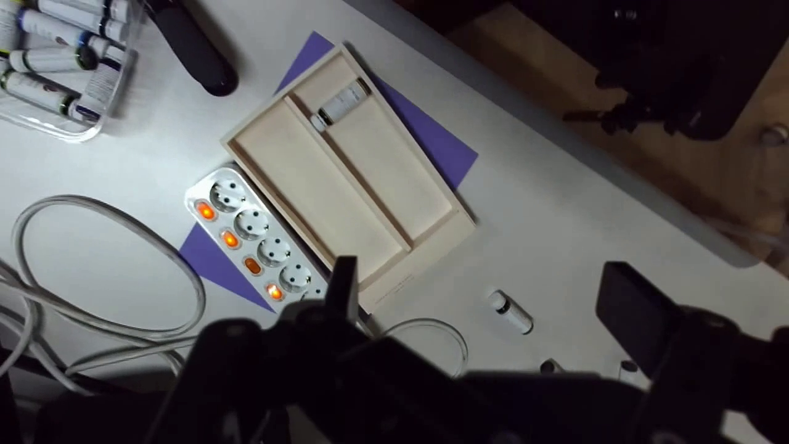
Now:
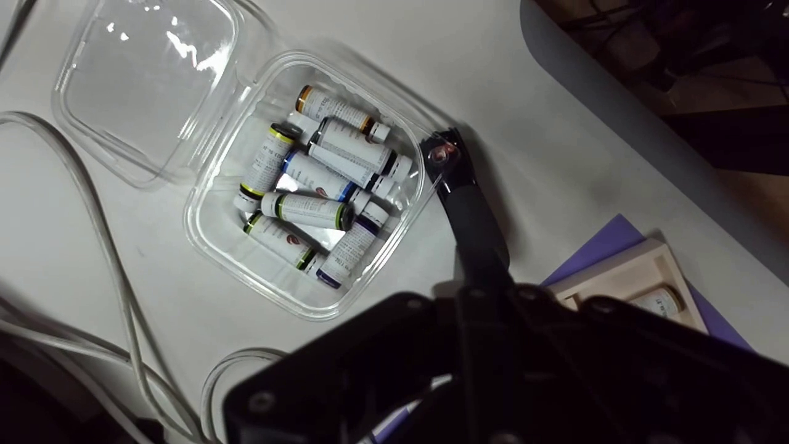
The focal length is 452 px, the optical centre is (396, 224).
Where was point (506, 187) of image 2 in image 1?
[222, 21]
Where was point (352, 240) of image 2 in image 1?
[98, 77]
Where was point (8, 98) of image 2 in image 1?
out of view
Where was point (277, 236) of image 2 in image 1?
[33, 86]
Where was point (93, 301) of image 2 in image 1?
out of view
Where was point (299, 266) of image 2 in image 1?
[62, 110]
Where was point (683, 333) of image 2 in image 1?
on the gripper
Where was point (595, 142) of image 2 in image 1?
out of view
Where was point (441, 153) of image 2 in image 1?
out of view
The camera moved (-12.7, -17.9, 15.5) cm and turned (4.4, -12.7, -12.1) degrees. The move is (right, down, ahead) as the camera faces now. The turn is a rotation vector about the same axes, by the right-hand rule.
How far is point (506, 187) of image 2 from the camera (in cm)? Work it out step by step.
Match in image 1: (222, 21)
Lens distortion: small
With the camera's turn undone = (222, 21) rotated by (-4.4, 12.7, 12.1) degrees = (371, 50)
Disparity in y = 50 − 187 = -137 px
Pixels from centre = 50 − 224 = -174 px
Depth = (focal length × move down − pixels from centre × move ahead) ÷ disparity = (452 × (-17.9) − (-174) × 15.5) ÷ (-137) = (-8090.8 − (-2697)) ÷ (-137) = -5393.8 ÷ (-137) = 39.4 cm
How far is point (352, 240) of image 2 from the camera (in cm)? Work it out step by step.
Match in image 1: (98, 77)
Lens distortion: small
With the camera's turn undone = (98, 77) rotated by (-4.4, 12.7, 12.1) degrees = (258, 85)
Disparity in y = 85 − 240 = -155 px
Pixels from centre = 85 − 224 = -139 px
Depth = (focal length × move down − pixels from centre × move ahead) ÷ disparity = (452 × (-17.9) − (-139) × 15.5) ÷ (-155) = (-8090.8 − (-2154.5)) ÷ (-155) = -5936.3 ÷ (-155) = 38.3 cm
